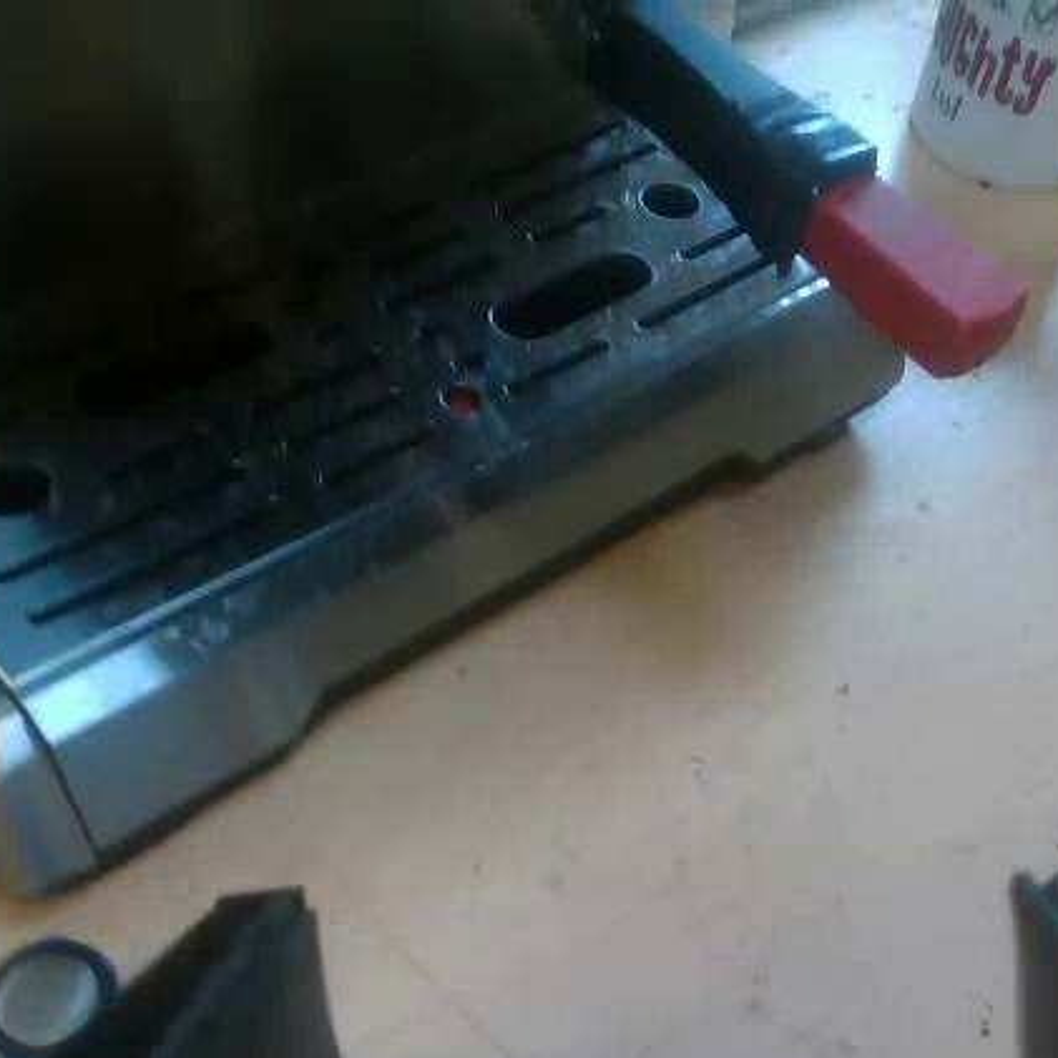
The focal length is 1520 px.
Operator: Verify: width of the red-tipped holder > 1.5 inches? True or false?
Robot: false
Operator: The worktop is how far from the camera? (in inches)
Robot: 16.7 inches
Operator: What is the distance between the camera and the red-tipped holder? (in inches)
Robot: 12.4 inches
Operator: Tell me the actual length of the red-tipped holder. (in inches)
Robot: 1.9 inches
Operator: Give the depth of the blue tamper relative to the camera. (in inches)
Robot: 10.9 inches
